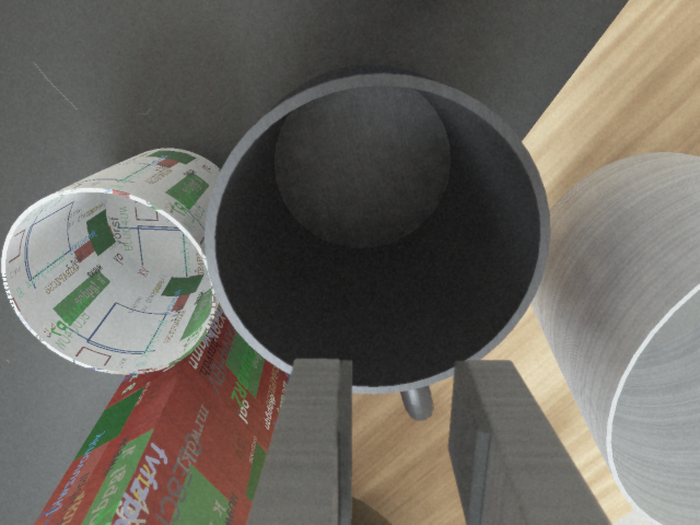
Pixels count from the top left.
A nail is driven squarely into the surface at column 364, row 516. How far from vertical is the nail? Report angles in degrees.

63

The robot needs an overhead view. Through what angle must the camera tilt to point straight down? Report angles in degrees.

24

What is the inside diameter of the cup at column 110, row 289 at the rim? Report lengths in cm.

6.3

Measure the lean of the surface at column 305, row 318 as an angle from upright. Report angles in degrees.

1

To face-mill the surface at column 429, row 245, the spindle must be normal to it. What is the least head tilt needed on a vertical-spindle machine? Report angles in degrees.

86

